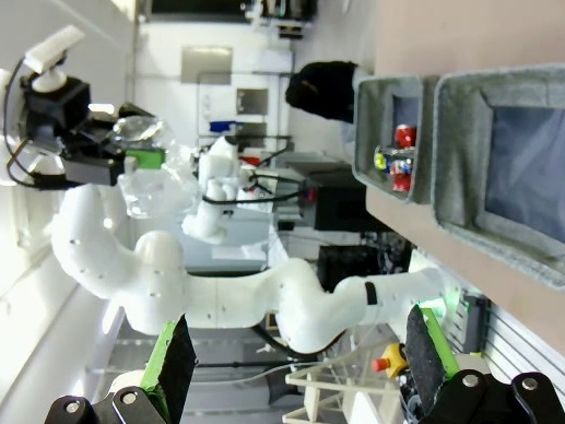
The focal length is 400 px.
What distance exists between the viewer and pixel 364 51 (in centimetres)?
324.8

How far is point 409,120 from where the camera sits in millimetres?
783

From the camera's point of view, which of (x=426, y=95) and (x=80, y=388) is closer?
(x=426, y=95)

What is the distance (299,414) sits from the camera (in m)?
2.44

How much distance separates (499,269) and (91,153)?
1.805ft

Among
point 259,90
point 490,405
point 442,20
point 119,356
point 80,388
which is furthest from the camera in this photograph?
point 259,90

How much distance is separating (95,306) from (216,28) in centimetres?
426.7

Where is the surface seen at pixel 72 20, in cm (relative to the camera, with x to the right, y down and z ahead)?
(-187.9, -173.7, 299.5)

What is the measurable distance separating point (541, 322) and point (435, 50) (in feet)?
1.67

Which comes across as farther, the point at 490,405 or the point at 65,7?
the point at 65,7

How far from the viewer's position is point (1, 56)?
1.93 metres

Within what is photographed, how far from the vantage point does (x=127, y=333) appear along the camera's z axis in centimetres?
411.7

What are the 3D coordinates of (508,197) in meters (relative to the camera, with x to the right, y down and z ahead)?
(0.312, -0.021, 0.496)

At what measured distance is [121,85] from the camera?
16.297ft

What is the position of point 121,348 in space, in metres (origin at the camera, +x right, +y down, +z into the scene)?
(-1.723, 1.459, 3.929)

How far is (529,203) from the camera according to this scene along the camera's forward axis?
17.93 inches

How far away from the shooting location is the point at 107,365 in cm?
367.6

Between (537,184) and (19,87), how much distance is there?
622mm

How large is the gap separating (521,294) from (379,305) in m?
0.42

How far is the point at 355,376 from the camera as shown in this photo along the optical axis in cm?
253.8

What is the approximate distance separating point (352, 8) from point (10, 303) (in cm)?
372.5

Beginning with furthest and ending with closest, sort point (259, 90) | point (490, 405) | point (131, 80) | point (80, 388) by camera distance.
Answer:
point (259, 90), point (131, 80), point (80, 388), point (490, 405)

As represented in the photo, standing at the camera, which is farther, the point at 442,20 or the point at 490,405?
the point at 442,20
